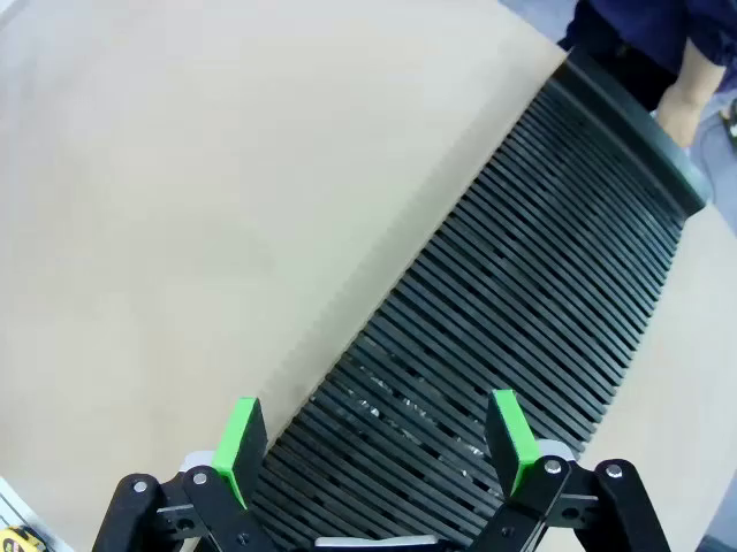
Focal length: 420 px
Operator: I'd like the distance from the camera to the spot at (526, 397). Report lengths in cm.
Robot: 24.0cm
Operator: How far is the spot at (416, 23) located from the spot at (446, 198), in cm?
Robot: 16.7cm
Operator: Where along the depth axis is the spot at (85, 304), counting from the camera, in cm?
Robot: 23.3cm
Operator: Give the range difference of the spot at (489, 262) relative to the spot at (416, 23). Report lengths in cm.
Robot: -5.4cm
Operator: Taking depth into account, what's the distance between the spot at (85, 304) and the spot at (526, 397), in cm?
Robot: 29.4cm
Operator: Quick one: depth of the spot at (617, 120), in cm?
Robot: 27.4cm
